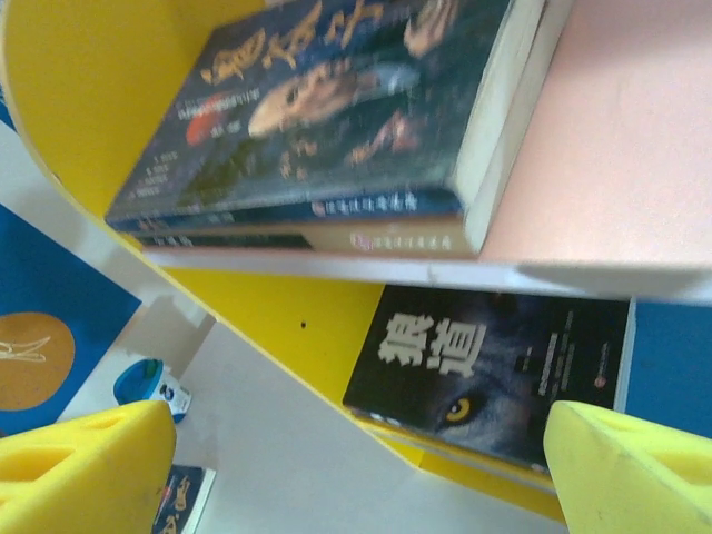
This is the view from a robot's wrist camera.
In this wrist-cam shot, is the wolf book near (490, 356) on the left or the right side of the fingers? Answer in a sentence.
With the gripper as reference, the wolf book near (490, 356) sits to the right.
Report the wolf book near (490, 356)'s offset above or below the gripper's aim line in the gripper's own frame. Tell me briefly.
Move the gripper 0.145 meters down.
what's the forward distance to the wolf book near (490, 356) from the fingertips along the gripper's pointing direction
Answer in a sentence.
The approach-axis offset between the TCP and the wolf book near (490, 356) is 0.208 meters.
